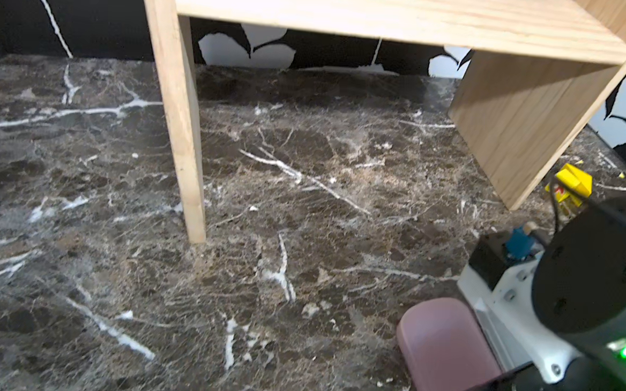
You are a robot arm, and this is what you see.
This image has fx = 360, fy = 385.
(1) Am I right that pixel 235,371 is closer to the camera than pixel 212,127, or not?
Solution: Yes.
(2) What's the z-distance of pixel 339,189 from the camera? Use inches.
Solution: 16.9
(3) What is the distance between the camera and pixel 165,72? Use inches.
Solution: 9.3
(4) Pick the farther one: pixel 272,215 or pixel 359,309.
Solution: pixel 272,215
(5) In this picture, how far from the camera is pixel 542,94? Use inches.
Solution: 15.0
